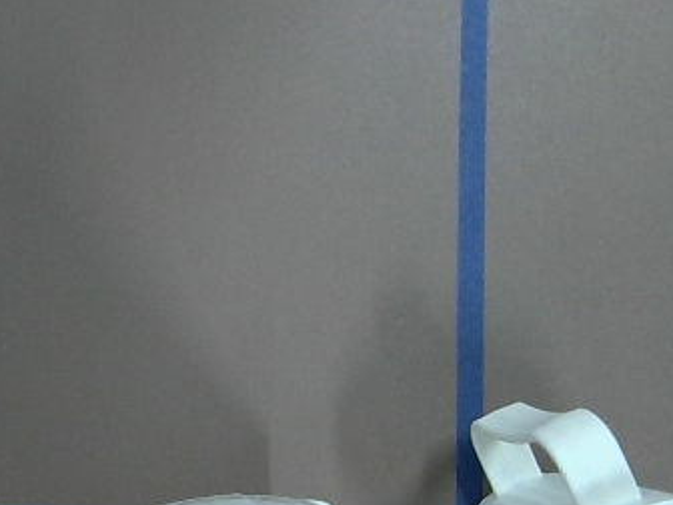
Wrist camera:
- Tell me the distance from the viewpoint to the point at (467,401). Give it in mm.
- 351 millimeters
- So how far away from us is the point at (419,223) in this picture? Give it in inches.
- 14.0 inches
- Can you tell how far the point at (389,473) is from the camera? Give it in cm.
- 34.1 centimeters
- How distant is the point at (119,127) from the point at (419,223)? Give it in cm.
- 11.7 centimeters
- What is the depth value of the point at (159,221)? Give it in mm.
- 337 millimeters
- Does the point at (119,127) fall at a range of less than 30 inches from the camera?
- Yes
